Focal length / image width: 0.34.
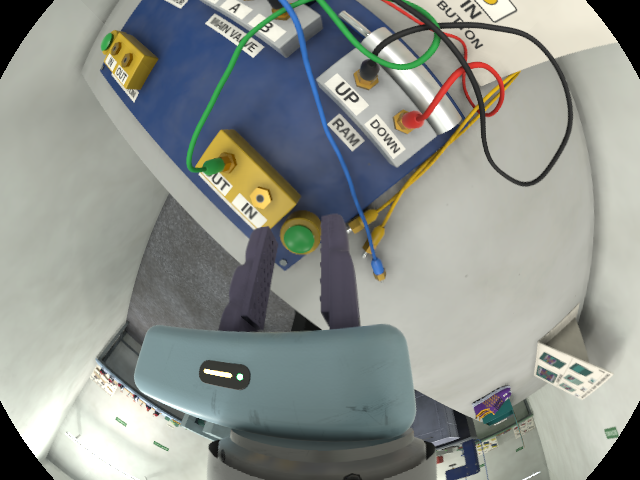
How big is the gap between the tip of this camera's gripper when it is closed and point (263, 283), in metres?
0.04

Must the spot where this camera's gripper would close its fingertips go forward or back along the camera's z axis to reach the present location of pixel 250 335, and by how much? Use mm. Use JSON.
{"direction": "back", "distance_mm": 58}

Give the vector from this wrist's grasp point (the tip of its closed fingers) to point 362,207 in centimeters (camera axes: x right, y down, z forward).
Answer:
(4.4, -2.8, 11.1)

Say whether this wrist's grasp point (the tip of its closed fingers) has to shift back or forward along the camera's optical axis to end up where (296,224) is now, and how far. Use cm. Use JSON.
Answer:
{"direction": "forward", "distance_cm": 10.0}

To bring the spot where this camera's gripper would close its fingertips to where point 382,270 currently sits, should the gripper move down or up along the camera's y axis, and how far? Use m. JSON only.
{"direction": "down", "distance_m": 0.045}

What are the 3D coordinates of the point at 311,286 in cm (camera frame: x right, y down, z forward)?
(-1.2, 6.5, 29.8)

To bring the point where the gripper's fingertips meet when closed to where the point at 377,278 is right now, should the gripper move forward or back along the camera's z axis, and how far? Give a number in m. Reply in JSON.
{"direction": "forward", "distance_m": 0.145}

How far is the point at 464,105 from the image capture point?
0.17 metres

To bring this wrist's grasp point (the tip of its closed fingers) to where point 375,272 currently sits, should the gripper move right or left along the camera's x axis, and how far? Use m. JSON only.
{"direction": "right", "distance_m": 0.067}

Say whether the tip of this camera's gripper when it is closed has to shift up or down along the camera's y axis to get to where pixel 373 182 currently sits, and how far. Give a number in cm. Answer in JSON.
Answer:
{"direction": "up", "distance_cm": 5.3}

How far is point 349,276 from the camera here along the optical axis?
8.2 centimetres

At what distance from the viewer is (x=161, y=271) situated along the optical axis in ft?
4.78

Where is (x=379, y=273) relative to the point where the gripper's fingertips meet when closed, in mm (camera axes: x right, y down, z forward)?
(72, 48, 138)

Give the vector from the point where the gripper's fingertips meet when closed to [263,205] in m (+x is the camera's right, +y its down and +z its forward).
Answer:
(-0.056, -0.026, 0.081)

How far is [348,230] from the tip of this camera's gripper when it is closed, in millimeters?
126

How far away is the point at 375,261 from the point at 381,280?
0.03 m

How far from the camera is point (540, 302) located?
28.4cm

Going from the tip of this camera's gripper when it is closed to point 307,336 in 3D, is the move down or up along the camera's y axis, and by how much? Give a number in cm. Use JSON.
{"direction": "down", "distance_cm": 3.4}
